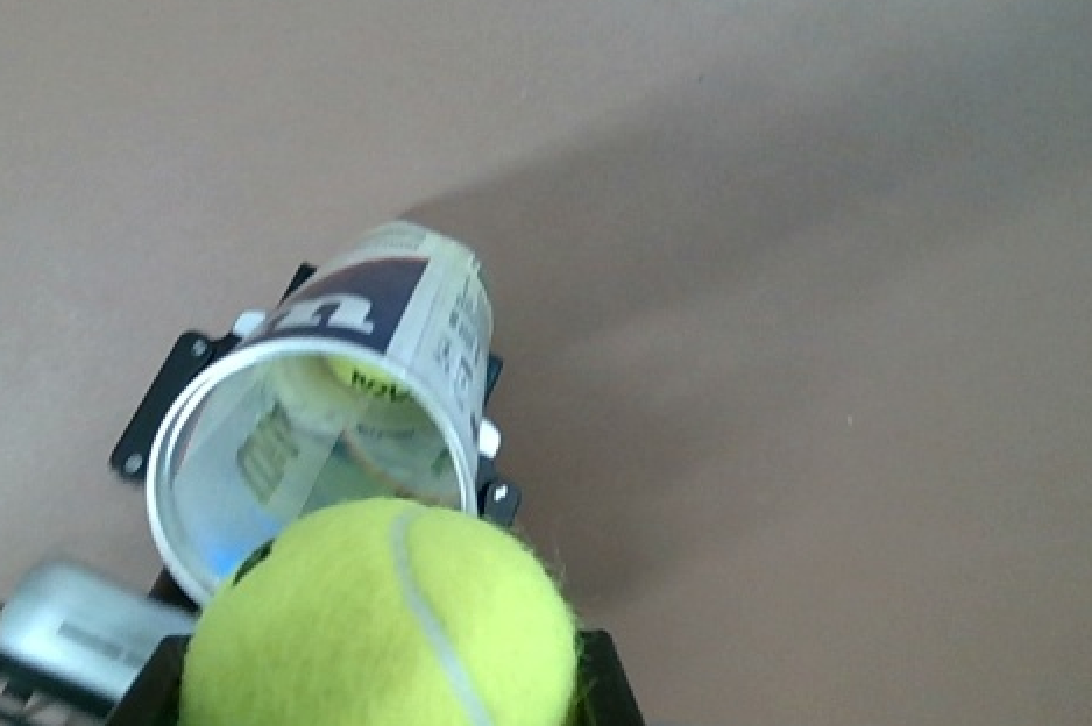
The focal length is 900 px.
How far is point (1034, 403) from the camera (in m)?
0.39
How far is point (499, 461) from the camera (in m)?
0.41
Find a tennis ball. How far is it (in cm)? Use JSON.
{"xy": [376, 692], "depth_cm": 11.9}
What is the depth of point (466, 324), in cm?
27.7
